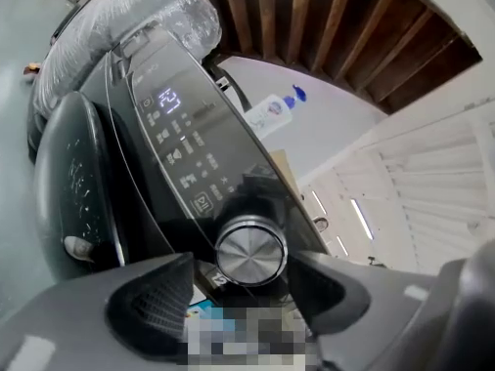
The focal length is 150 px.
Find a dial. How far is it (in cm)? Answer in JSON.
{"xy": [250, 252], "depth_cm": 11.8}
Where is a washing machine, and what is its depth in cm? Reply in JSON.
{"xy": [182, 145], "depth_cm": 13.7}
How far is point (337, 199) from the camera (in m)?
3.529
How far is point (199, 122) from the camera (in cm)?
13.6
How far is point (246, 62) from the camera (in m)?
1.481
